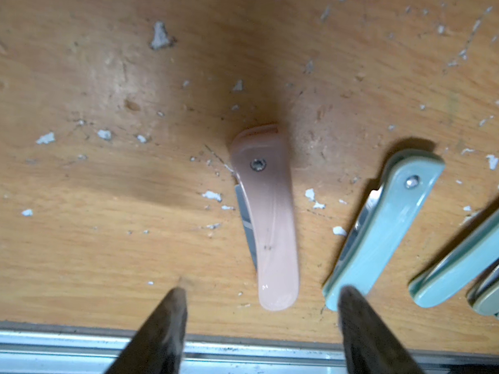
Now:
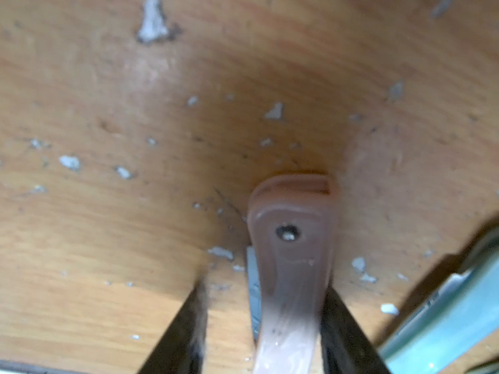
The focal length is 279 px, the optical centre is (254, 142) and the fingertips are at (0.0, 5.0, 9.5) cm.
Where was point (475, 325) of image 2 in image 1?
[393, 228]
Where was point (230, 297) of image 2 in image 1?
[222, 234]
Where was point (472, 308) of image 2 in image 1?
[388, 214]
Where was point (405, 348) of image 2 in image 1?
[354, 258]
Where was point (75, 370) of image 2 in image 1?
[99, 326]
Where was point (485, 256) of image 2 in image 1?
[388, 173]
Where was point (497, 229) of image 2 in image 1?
[394, 154]
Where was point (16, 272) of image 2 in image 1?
[58, 231]
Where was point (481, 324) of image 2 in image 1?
[396, 227]
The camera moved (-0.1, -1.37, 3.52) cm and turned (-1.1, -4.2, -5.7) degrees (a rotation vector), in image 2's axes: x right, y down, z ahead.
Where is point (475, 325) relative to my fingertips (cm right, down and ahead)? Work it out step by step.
Match in image 1: (393, 228)
Lens distortion: small
Corrected for the turn = (393, 228) rotated by (1.1, 4.2, 5.7) degrees = (409, 240)
Disparity in y = 240 - 325 = -85 px
Pixels from centre = 240 - 142 = 98 px
Depth = (focal length · move down - pixels from centre · move ahead) / disparity = (279 · (-1.37) - 98 · 3.52) / (-85) = (-382.23 - 344.96) / (-85) = -727.19 / (-85) = 8.6 cm
Right of the camera ≈ 6.8 cm
Down from the camera ≈ 5.3 cm
From the fingertips = (right, down, depth) - fingertips = (6.8, 5.3, 8.6) - (0.0, 5.0, 9.5) = (6.8, 0.3, -0.9) cm
Would the fingertips close on that exact spot? no
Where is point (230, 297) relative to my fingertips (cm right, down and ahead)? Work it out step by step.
Match in image 1: (222, 234)
Lens distortion: small
Corrected for the turn = (222, 234) rotated by (1.1, 4.2, 5.7) degrees = (234, 225)
Disparity in y = 225 - 297 = -72 px
Pixels from centre = 225 - 142 = 83 px
Depth = (focal length · move down - pixels from centre · move ahead) / disparity = (279 · (-1.37) - 83 · 3.52) / (-72) = (-382.23 - 292.16) / (-72) = -674.39 / (-72) = 9.4 cm
Right of the camera ≈ -0.8 cm
Down from the camera ≈ 4.9 cm
From the fingertips = (right, down, depth) - fingertips = (-0.8, 4.9, 9.4) - (0.0, 5.0, 9.5) = (-0.8, -0.1, -0.1) cm
Would the fingertips close on that exact spot? yes
